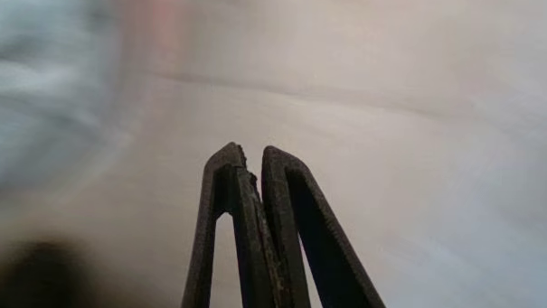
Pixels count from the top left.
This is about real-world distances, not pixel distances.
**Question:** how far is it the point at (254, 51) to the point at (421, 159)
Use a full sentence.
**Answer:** Going straight from the point at (254, 51) to the point at (421, 159) covers 20.5 cm.

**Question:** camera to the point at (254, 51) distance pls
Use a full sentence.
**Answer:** The estimated depth of the point at (254, 51) from the camera is 51.2 cm.

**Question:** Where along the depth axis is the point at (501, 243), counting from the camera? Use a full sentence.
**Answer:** The camera sees the point at (501, 243) at a depth of 62.2 cm.

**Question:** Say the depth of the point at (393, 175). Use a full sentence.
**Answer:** The image puts the point at (393, 175) at a depth of 60.3 cm.

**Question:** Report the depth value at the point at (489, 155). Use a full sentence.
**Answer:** By my estimate, the point at (489, 155) is 58.7 cm from the camera.

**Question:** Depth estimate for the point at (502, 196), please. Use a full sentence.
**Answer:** By my estimate, the point at (502, 196) is 60.1 cm from the camera.

